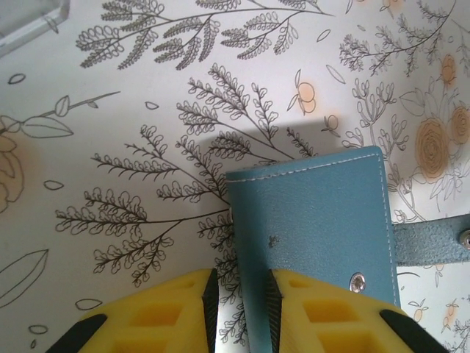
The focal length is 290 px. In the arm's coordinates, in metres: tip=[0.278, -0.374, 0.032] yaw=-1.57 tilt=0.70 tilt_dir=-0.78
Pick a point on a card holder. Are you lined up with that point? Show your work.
Card holder: at (312, 216)
Where the gripper would land, going straight down: (243, 281)
Offset right in the picture ~ 0.025 m
Offset up in the picture ~ 0.020 m
Picture right, in the arm's axes = (cos(yaw), sin(yaw)) = (cos(-1.57), sin(-1.57)) = (0.001, -1.000)
Picture up, in the arm's axes = (-sin(yaw), cos(yaw)) = (1.000, 0.001)
Move = offset right * picture right + offset up * picture up = 0.025 * (0.001, -1.000) + 0.020 * (1.000, 0.001) = (0.020, -0.025) m
New position = tip + move = (0.278, -0.374) + (0.020, -0.025) = (0.298, -0.399) m
Distance to move = sqrt(0.020**2 + (-0.025)**2) = 0.032 m
Lined up (within 0.02 m)? 0.032 >= 0.02, so no
